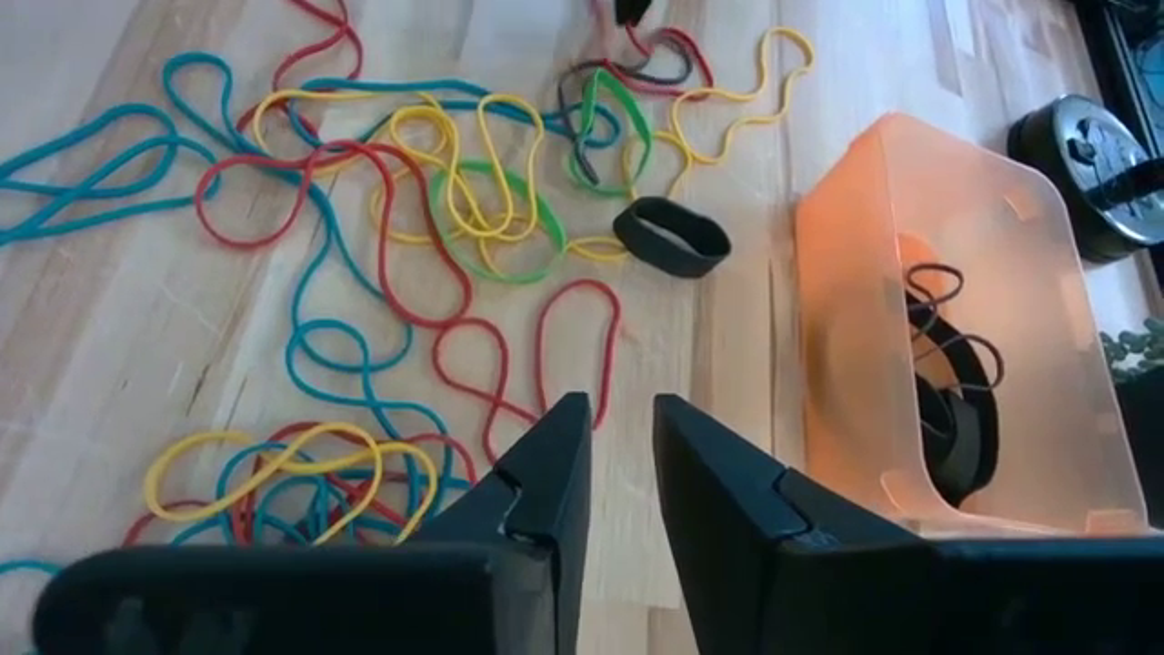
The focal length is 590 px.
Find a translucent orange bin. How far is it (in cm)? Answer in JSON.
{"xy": [923, 199], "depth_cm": 32.6}
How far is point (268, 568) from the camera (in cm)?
3.3
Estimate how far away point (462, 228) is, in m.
0.246
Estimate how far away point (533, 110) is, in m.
0.280
